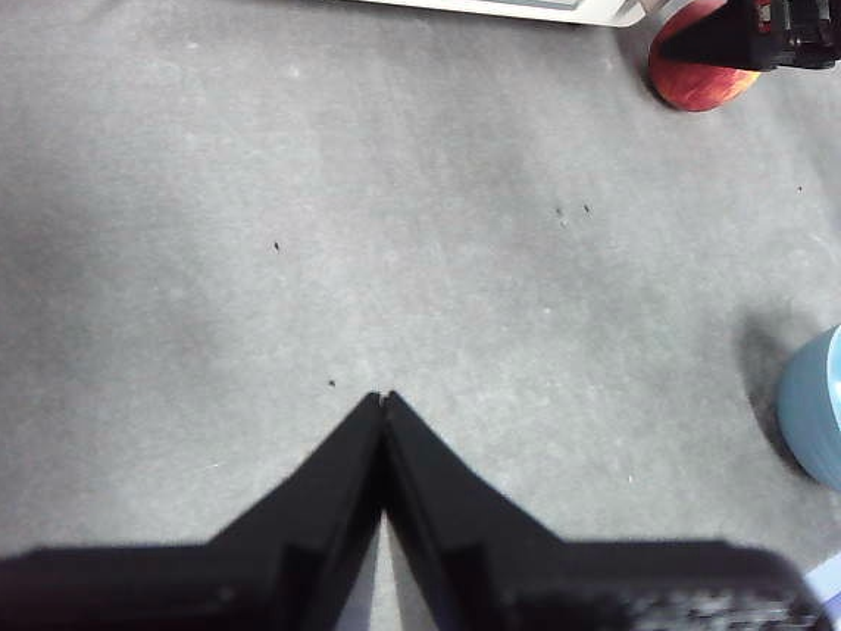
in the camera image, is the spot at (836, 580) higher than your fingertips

Nope.

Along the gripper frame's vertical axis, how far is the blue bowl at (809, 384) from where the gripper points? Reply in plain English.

The up/down offset of the blue bowl at (809, 384) from the tool axis, in the gripper frame, is 13.2cm down.

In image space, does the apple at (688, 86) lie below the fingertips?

Nope.

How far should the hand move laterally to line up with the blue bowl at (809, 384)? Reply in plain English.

About 26.1cm to the right.

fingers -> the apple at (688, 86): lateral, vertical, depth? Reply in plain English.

Approximately 22.0cm to the right, 3.3cm up and 38.5cm forward.

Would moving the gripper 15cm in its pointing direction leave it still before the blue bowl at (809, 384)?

Yep

